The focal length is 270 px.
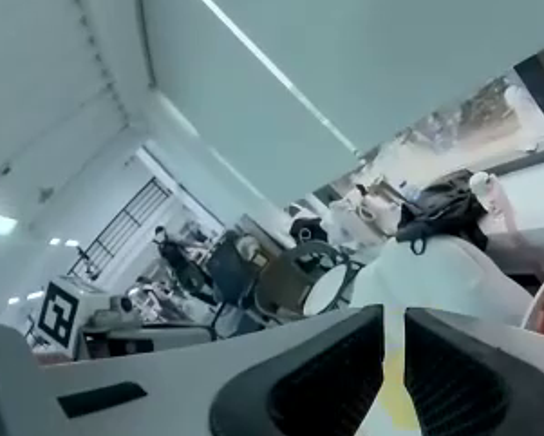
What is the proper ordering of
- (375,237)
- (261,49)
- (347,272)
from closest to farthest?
(261,49) < (375,237) < (347,272)

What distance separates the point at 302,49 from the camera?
0.962 metres

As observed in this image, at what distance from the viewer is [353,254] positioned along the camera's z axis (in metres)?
1.579

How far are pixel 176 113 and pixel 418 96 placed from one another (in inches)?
106.73

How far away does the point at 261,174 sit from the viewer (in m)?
2.456

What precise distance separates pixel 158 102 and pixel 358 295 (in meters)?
2.805

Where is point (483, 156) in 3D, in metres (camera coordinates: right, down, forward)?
(0.884, -0.251, 0.909)

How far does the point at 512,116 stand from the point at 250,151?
184.0 centimetres

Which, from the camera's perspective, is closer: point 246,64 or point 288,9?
point 288,9

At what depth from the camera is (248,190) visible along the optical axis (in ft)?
9.709

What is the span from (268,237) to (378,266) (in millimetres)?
2232

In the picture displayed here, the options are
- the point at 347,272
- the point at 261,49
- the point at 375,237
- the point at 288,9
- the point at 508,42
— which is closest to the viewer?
the point at 508,42

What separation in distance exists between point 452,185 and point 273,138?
1.182m

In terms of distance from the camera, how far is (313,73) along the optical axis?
3.345 ft

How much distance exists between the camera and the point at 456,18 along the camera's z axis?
457 millimetres

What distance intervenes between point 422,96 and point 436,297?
2.193ft

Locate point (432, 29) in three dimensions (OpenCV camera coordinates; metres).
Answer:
(0.383, -0.501, 0.527)

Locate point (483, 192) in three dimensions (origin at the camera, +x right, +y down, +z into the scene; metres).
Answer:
(0.615, -0.060, 0.646)

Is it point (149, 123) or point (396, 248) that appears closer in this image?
point (396, 248)

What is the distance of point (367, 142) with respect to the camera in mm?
1106

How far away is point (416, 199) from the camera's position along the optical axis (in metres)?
0.926

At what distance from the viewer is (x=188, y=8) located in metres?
1.327

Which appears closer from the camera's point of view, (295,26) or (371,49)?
(371,49)
